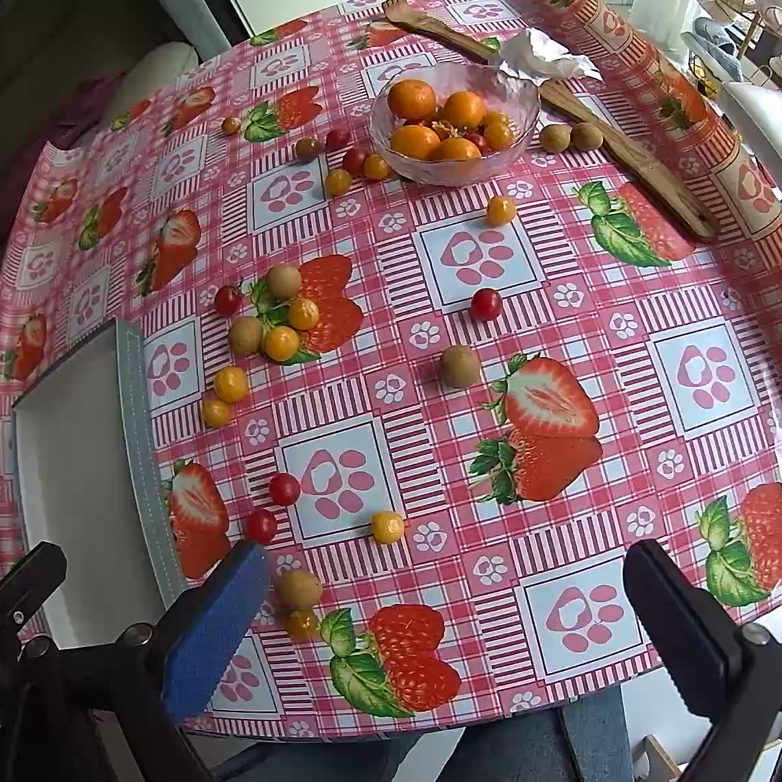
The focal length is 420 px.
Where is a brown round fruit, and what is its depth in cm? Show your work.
Pixel: (460, 369)
Edge pixels: (460, 345), (460, 387)
Apparent span = 387 - 345 = 42 px
Actual span ≈ 2.5 cm
Distance = focal length × actual span / apparent span = 420 × 2.5 / 42 = 25.0 cm
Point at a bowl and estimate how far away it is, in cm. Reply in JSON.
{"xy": [506, 93], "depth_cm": 26.0}
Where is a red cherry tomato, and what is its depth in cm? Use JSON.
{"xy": [282, 486], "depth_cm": 24.4}
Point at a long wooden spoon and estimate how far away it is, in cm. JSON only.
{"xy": [658, 180], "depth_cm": 25.6}
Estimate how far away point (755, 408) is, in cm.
23.4
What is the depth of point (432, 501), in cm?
25.0
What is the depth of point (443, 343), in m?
0.263
